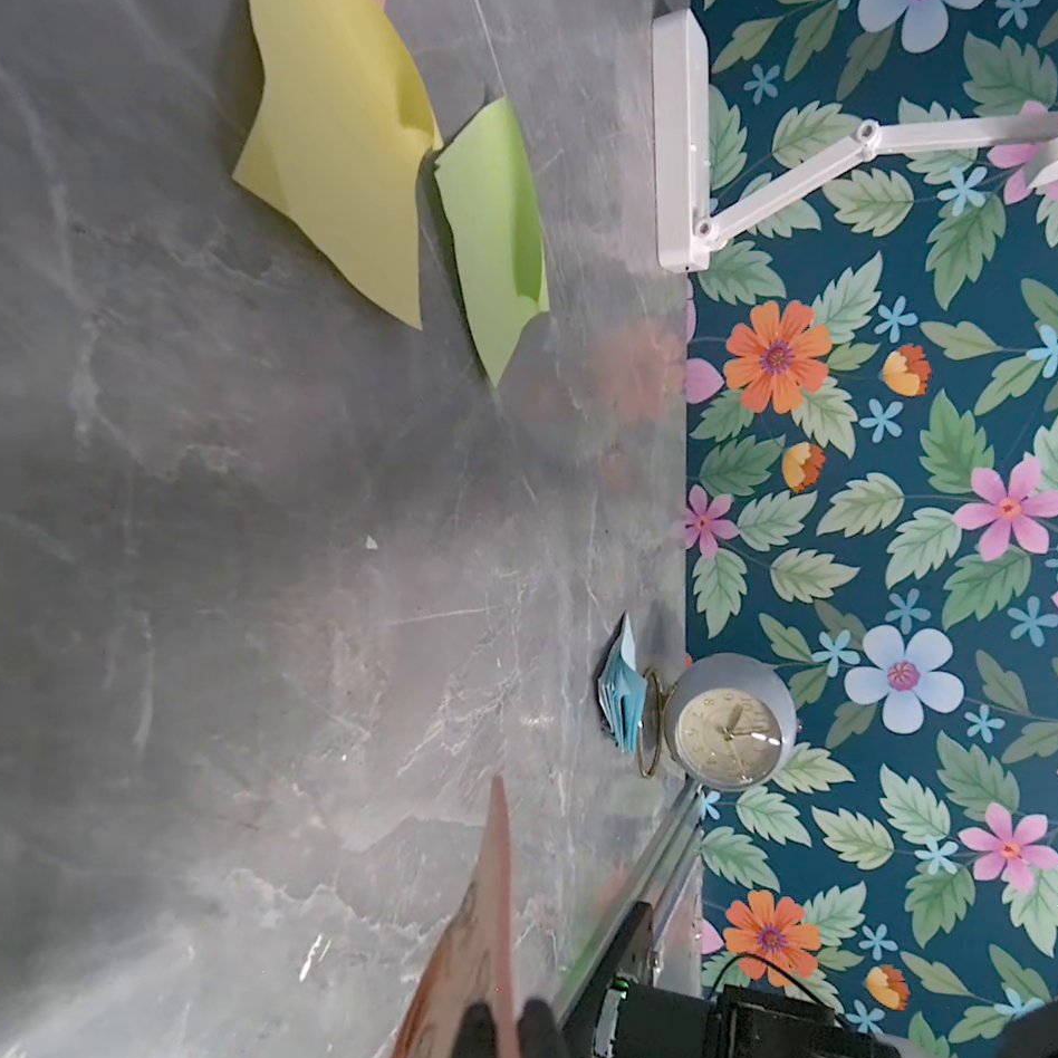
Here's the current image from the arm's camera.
Measured across, the small round clock comes to 0.09 m.
Looking through the camera, the small round clock is about 0.50 m away.
